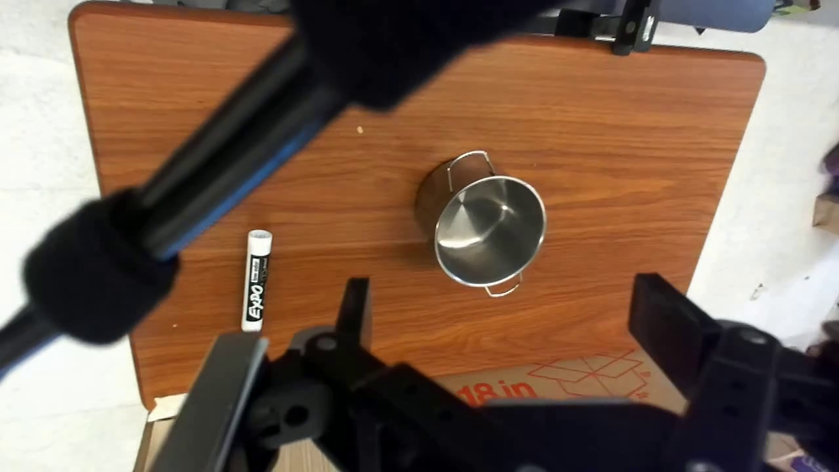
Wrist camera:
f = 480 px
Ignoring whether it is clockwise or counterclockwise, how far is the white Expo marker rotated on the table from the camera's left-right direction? 78 degrees
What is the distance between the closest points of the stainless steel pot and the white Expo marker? 11.8 cm
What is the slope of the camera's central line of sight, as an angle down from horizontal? 60 degrees
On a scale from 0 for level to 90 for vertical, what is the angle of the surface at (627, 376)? 87 degrees
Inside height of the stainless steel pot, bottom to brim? 6.4 cm
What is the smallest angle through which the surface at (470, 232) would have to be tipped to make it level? 6 degrees
